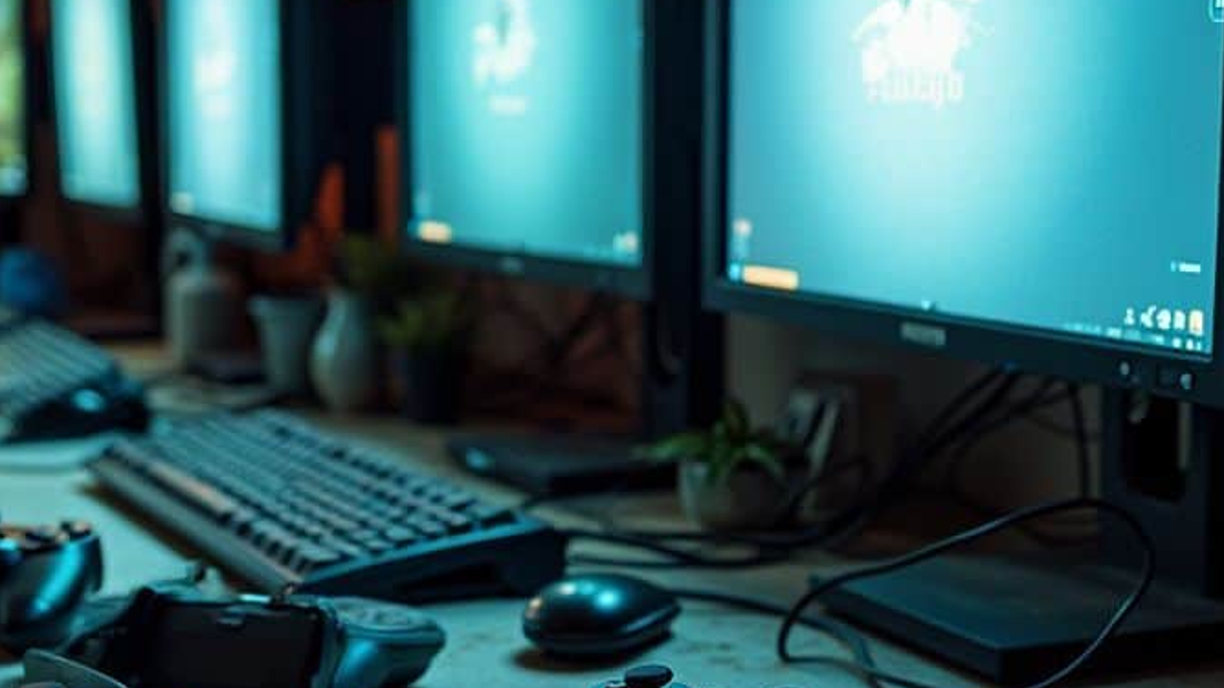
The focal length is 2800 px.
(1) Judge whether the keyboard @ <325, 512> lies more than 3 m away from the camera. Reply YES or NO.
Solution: NO
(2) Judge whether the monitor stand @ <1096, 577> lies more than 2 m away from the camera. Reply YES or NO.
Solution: NO
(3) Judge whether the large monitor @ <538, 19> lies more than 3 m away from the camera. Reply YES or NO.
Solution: NO
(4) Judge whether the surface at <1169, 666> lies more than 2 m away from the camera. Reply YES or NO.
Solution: NO
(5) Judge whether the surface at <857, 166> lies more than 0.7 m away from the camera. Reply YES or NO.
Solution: YES
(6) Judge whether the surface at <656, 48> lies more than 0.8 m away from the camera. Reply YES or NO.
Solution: YES
